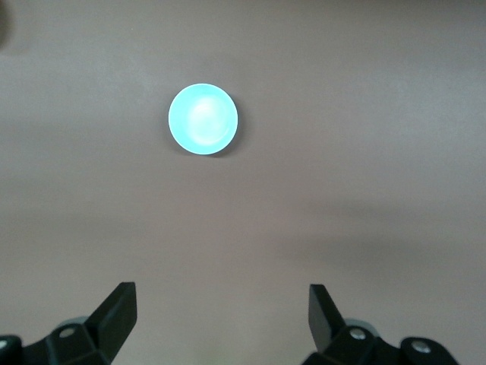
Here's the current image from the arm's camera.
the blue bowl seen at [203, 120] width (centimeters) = 12.1
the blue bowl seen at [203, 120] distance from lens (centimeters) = 53.7
